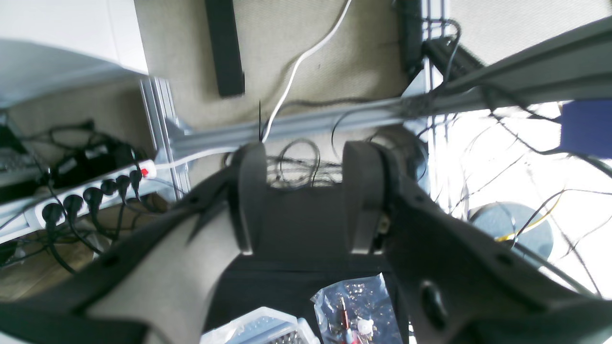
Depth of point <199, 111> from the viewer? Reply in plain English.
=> About 61.6 cm from the camera.
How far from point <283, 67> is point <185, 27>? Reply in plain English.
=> Close to 24.2 cm.
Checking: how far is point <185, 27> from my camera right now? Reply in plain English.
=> Roughly 58.2 cm from the viewpoint.
